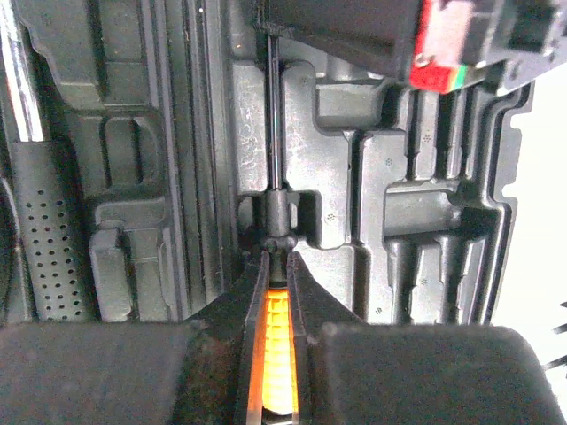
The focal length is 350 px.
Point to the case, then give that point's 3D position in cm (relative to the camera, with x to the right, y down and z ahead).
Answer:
[381,204], at (4.3, -0.6, 15.6)

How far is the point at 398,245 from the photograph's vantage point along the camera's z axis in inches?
6.63

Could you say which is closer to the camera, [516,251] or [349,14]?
[349,14]

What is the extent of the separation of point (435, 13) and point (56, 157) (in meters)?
0.13

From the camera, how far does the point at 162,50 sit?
11.4cm

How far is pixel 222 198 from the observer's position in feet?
0.43

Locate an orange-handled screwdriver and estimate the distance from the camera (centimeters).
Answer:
[276,328], 13.4 centimeters

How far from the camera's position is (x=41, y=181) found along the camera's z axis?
12.0cm

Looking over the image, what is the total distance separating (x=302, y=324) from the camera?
74 mm

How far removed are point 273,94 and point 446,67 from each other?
3.35 inches

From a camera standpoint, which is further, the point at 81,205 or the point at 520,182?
the point at 520,182

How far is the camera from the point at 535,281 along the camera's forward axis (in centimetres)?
23.7

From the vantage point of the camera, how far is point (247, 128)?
0.434ft

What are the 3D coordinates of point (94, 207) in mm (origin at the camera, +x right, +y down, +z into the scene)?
(-73, -4, 131)

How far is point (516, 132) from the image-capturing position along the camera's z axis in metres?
0.16

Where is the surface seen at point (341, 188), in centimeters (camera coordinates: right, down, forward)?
(2.4, -1.2, 14.9)

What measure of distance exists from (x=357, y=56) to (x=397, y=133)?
8.6 cm

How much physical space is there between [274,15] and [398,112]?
73 mm

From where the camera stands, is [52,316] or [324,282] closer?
[52,316]
